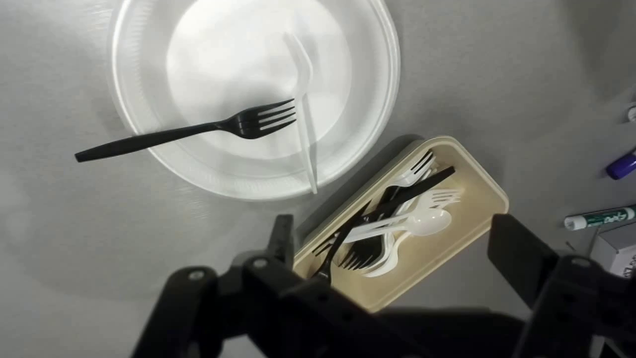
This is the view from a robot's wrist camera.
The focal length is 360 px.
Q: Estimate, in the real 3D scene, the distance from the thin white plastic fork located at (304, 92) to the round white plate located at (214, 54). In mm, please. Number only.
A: 81
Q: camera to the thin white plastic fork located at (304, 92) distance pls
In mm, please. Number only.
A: 324
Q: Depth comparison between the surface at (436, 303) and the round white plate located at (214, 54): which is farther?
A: surface at (436, 303)
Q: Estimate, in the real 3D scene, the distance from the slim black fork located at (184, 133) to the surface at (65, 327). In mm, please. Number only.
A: 315
